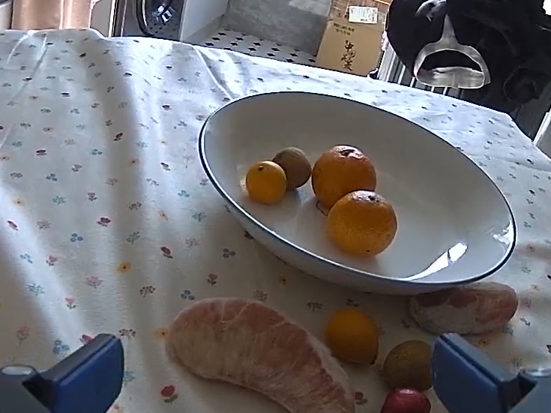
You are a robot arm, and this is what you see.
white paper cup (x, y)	white paper cup not found
pixel of the brown longan	[292, 167]
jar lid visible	no
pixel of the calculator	calculator not visible
